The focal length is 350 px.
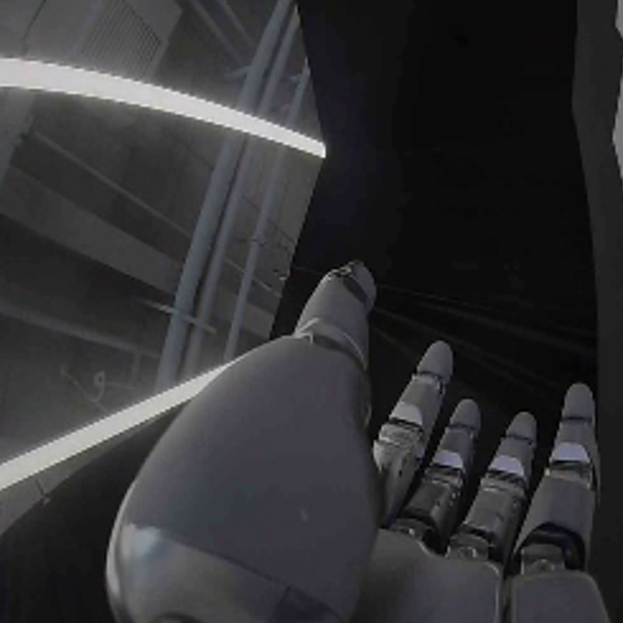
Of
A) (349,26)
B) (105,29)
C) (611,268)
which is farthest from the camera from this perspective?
(105,29)

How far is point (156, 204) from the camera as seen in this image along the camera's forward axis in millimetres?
2280

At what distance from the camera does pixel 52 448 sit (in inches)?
47.94

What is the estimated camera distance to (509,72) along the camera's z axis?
99.9 centimetres

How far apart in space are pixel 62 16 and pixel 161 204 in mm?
1250

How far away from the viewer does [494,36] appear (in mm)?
950

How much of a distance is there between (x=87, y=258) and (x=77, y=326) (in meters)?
0.371

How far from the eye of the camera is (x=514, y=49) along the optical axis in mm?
934

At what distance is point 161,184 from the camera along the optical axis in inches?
89.63

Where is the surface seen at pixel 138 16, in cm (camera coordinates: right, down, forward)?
(-124.8, -170.0, 199.0)

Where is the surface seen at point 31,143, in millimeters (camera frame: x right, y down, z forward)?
(-1698, -823, 1625)

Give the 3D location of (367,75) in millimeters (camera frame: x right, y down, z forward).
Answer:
(243, -840, 1394)

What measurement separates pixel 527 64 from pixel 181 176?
2.211 m

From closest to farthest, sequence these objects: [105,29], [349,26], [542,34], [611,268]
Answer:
[611,268] → [542,34] → [349,26] → [105,29]

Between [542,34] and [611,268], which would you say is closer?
[611,268]

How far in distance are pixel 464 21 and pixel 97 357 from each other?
2.579m

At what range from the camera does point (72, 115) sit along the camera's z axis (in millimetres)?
1781

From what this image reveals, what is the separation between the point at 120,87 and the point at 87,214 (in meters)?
0.917

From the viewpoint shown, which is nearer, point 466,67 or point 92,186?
point 466,67

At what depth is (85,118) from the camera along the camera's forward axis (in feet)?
6.041

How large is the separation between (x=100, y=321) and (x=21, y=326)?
1.784 feet

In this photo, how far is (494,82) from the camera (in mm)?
1060
